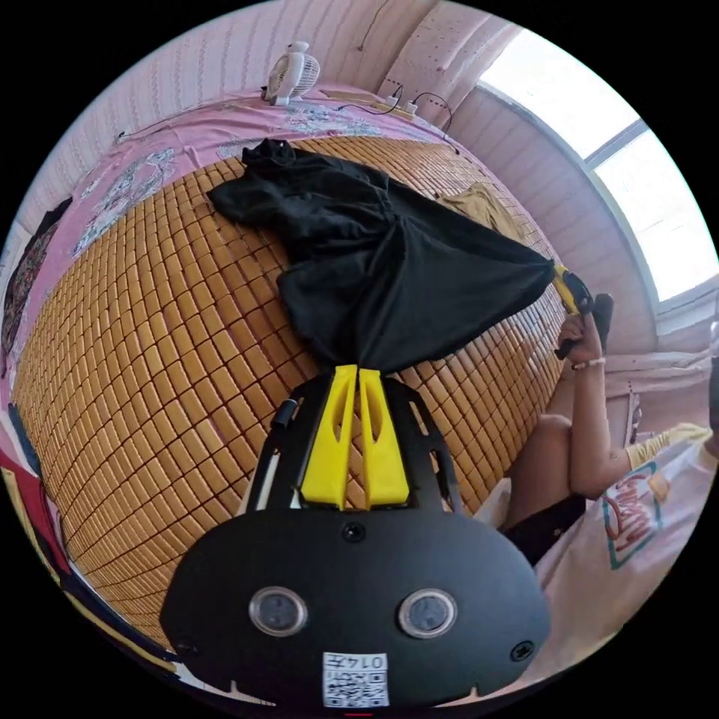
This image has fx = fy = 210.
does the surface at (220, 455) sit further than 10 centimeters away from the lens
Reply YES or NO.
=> YES
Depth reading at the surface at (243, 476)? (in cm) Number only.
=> 20.7
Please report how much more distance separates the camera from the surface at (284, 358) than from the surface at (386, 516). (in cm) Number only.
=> 20.0
